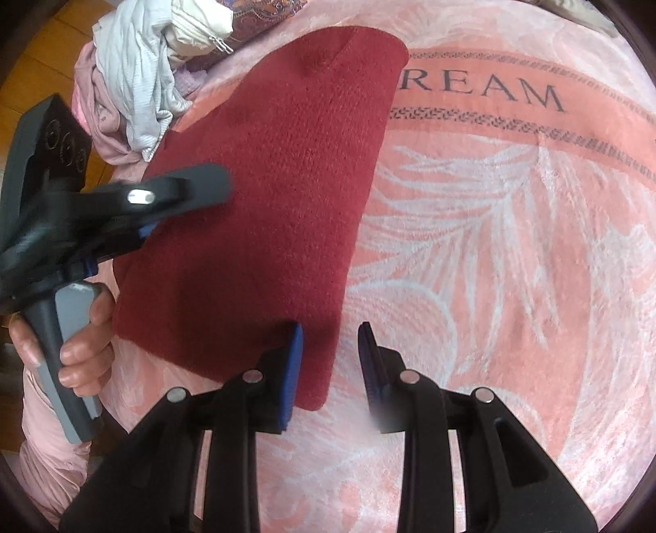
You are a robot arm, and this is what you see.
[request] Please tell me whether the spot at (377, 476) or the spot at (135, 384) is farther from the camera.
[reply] The spot at (135, 384)
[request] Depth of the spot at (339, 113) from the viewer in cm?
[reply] 13.1 centimetres
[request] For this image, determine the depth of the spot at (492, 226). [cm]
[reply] 12.9 centimetres
